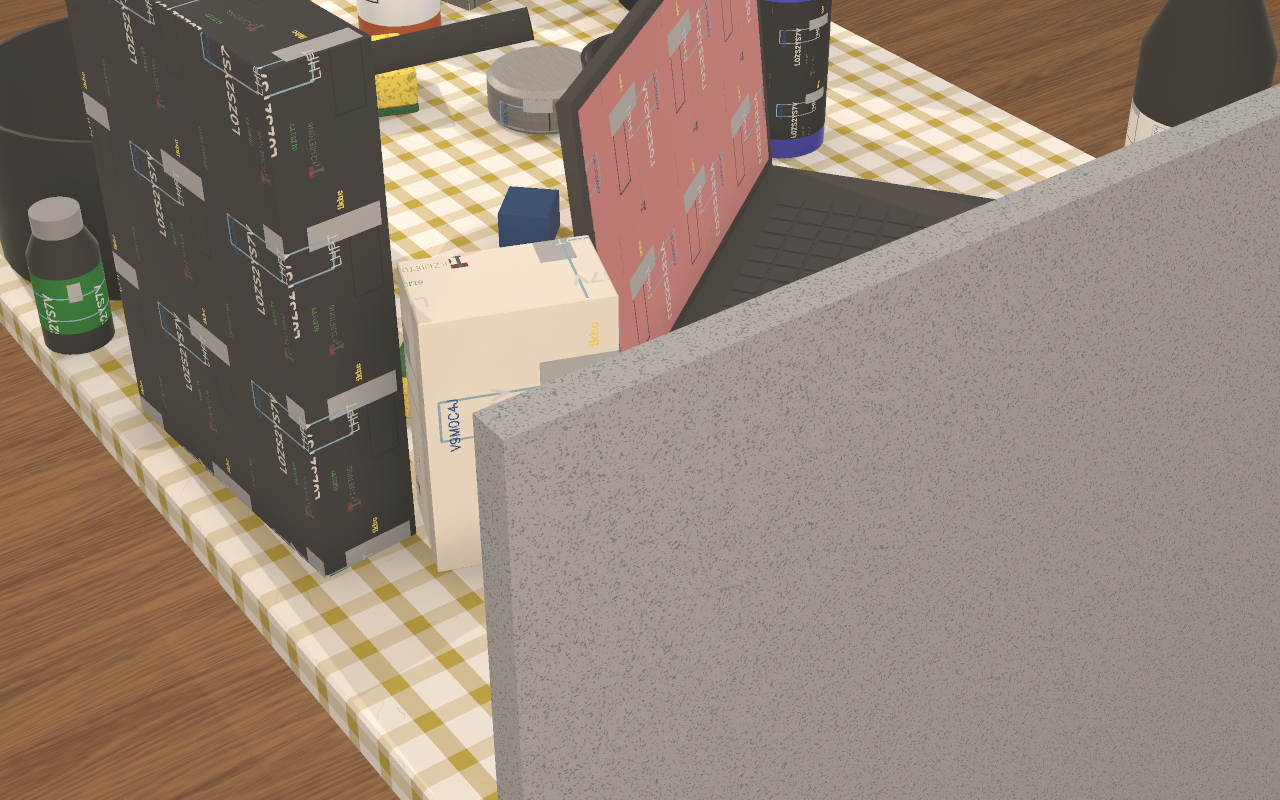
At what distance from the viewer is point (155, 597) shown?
208.5cm

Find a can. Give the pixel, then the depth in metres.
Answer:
(531, 87), 1.401 metres

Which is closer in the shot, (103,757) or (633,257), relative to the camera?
(633,257)

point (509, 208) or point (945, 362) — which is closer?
point (945, 362)

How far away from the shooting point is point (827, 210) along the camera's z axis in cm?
129.8

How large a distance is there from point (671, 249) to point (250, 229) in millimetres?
316

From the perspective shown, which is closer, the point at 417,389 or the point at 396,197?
the point at 417,389

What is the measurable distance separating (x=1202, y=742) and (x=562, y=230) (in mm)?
526

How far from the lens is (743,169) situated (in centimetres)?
128.5

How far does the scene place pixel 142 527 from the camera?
7.160 feet

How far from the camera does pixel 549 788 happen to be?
2.518 ft

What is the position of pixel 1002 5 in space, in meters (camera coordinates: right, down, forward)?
(0.630, -0.686, 3.343)

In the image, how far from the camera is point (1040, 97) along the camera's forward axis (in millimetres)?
3055

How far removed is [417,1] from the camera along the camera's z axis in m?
1.529

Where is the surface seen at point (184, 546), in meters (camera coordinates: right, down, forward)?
(-0.511, 0.164, 2.155)

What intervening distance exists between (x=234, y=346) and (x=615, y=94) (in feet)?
0.800

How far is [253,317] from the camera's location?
95.0cm

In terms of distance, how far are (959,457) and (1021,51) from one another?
8.161 ft

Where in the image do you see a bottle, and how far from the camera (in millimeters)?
[67,278], 1151 millimeters
